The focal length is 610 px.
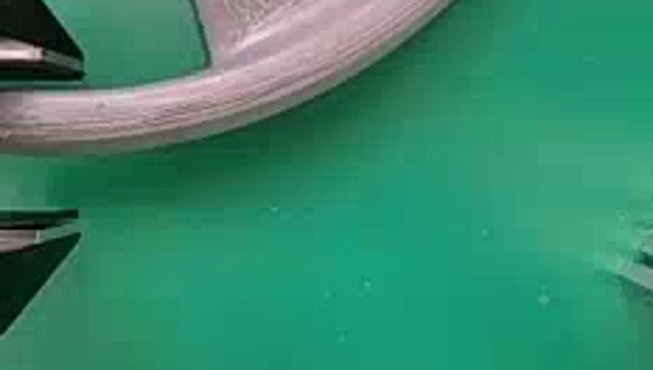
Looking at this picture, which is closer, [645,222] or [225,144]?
[225,144]

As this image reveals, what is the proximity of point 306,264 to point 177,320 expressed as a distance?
0.046 metres

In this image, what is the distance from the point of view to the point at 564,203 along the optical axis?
226 mm

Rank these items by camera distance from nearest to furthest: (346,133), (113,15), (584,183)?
(113,15)
(346,133)
(584,183)

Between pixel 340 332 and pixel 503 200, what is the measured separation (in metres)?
0.075

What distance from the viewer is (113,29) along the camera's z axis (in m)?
0.185

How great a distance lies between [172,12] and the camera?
0.186 metres

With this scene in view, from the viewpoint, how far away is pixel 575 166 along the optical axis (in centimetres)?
22.4

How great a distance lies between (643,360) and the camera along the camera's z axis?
0.807 feet

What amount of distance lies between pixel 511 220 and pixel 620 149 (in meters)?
0.051

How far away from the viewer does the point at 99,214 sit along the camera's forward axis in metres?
0.193

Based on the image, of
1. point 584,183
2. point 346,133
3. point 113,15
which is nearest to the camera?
point 113,15

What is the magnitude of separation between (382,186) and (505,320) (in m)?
0.072

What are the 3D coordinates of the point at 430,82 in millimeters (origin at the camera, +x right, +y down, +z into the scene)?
(36, -36, 207)

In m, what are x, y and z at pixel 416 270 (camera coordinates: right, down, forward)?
(0.032, 0.030, 0.218)

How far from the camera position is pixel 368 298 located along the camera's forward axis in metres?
0.216

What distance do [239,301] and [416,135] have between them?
0.270 feet

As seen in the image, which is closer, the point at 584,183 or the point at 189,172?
the point at 189,172

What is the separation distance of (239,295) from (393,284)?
5.4cm

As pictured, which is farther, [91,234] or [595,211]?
[595,211]

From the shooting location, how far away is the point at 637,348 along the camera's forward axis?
24.5 centimetres

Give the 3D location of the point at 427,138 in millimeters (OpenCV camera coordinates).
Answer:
(35, -16, 211)

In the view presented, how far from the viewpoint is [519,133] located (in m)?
0.218
